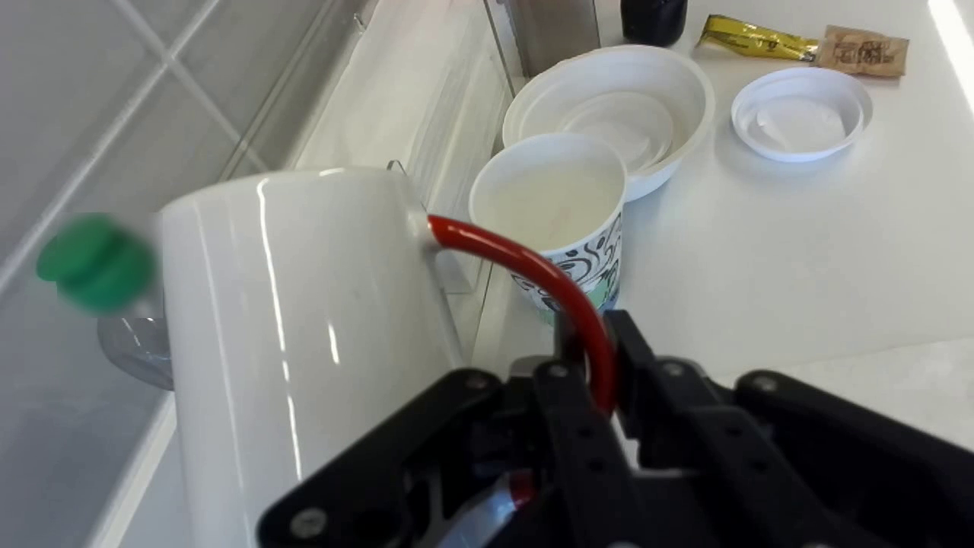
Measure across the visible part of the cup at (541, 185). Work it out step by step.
Real size ~ 9.0 cm
Endpoints: (497, 154), (621, 240)
Size in pixels = sqrt((621 - 497)**2 + (240 - 154)**2) = 151 px
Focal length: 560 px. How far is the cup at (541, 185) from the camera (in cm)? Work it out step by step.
Distance from the camera = focal length * real size / size in pixels = 560 * 9.0 / 151 = 33.4 cm
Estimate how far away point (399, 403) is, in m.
0.141
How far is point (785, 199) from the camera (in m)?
0.396
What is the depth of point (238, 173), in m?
0.359
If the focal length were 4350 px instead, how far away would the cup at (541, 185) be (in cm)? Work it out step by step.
Distance from the camera = focal length * real size / size in pixels = 4350 * 9.0 / 151 = 259.3 cm
